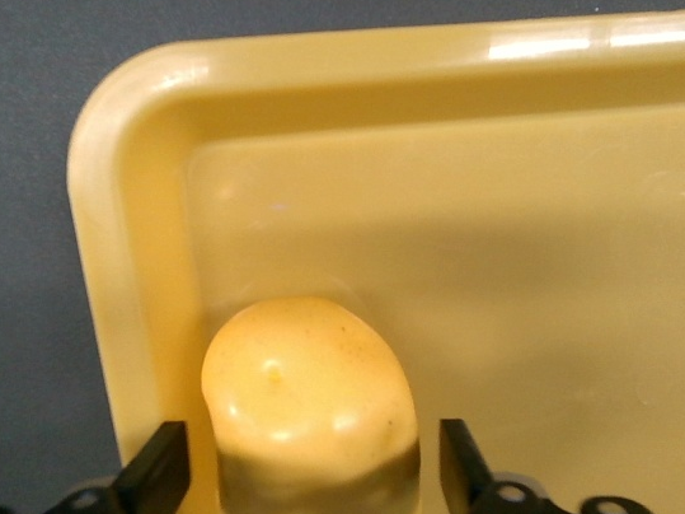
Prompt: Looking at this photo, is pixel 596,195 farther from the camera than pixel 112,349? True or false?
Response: True.

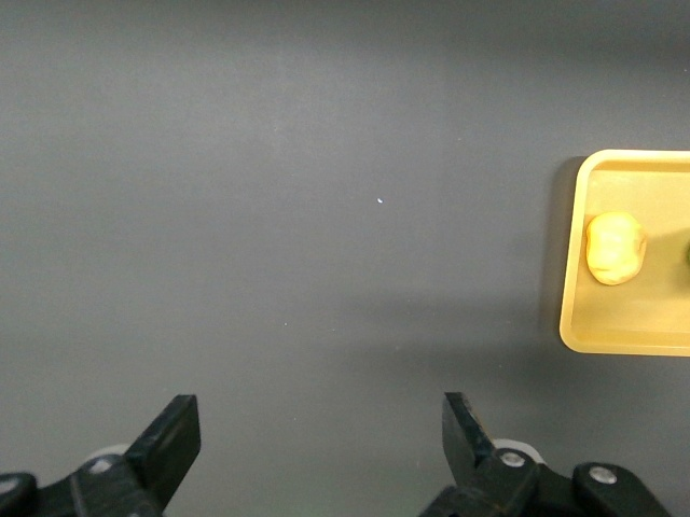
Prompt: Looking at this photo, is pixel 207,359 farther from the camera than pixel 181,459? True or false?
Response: True.

